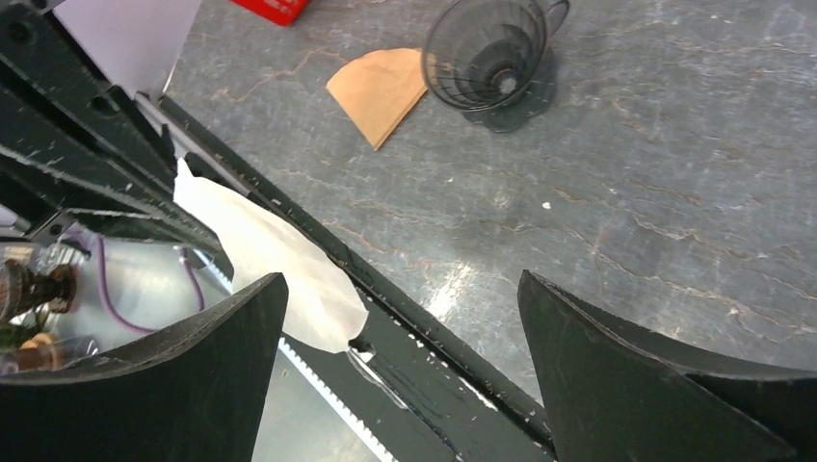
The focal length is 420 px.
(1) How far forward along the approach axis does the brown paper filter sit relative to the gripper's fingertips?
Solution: Roughly 13.5 in
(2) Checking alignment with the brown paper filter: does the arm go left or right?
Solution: Left
